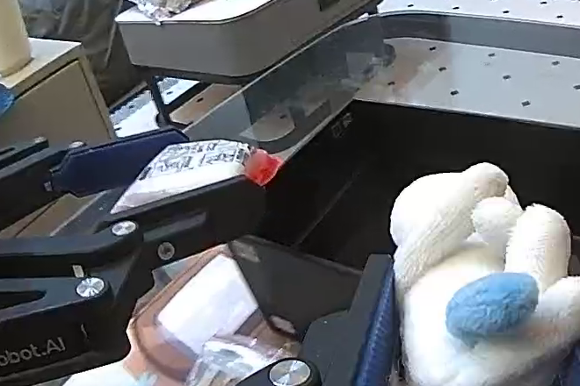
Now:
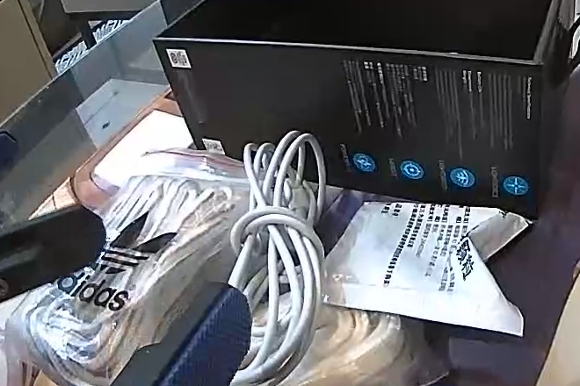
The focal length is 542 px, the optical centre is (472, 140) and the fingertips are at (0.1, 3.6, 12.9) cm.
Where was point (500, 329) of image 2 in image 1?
out of view
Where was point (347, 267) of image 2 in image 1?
out of view
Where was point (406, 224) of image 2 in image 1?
out of view
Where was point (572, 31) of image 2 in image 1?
out of view
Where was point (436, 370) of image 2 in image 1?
out of view
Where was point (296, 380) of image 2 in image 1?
out of view
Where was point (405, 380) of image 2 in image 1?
out of view
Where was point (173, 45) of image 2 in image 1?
[248, 244]
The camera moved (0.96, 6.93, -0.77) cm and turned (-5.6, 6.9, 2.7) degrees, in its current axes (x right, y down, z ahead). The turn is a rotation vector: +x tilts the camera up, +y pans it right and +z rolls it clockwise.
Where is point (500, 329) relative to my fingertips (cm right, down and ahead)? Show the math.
In image 1: out of view, so can't triangulate
Depth ≈ 15.0 cm
Right of the camera ≈ 0.8 cm
Down from the camera ≈ 5.5 cm
Offset = (right, down, depth) − fingertips = (0.8, 5.5, 15.0) − (0.1, 3.6, 12.9) = (0.7, 1.9, 2.1) cm
Is that point where the fingertips would close? no
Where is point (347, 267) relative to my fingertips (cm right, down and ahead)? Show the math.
In image 1: out of view, so can't triangulate
Depth ≈ 17.3 cm
Right of the camera ≈ -4.2 cm
Down from the camera ≈ 4.2 cm
Offset = (right, down, depth) − fingertips = (-4.2, 4.2, 17.3) − (0.1, 3.6, 12.9) = (-4.3, 0.6, 4.4) cm
Is that point where the fingertips would close? no
